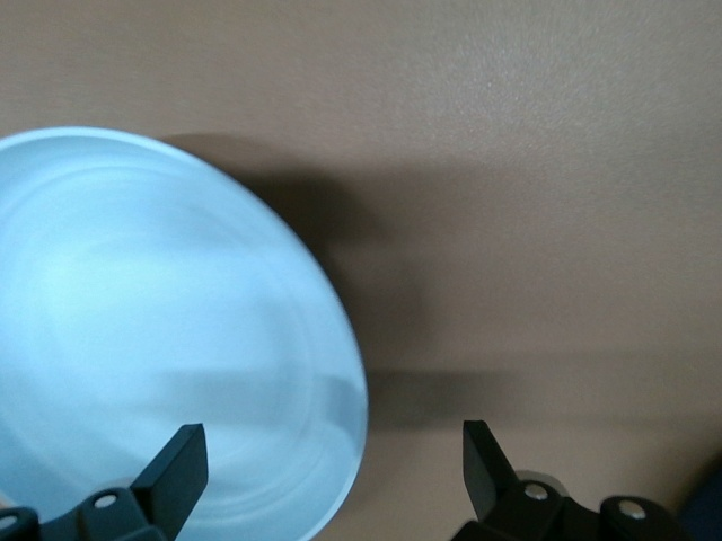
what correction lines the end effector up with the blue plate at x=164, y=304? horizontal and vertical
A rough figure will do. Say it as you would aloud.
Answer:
left seven centimetres, then up four centimetres
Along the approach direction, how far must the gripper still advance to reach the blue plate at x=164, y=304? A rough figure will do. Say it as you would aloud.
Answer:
three centimetres
